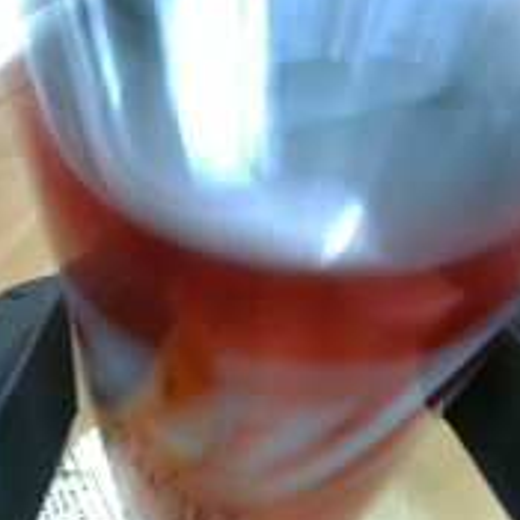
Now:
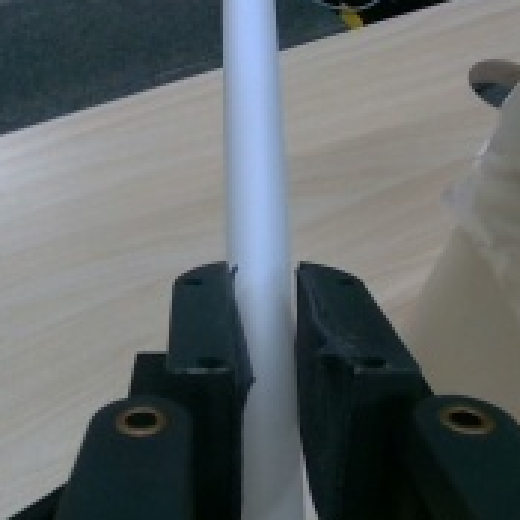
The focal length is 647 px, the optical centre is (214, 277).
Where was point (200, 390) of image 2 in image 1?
on the gripper
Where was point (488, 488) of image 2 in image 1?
on the gripper
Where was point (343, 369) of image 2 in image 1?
on the gripper
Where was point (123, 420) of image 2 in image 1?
on the gripper
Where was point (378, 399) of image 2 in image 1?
on the gripper
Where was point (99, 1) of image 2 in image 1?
out of view
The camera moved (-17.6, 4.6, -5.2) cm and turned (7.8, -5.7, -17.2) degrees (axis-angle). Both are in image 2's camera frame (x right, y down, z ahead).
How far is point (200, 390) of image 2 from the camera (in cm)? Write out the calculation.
Same point in image 1: it moves with the camera, so can't triangulate
Depth by eye ≈ 7.6 cm
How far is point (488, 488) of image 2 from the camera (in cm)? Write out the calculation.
Same point in image 1: it moves with the camera, so can't triangulate
Depth by eye ≈ 5.9 cm
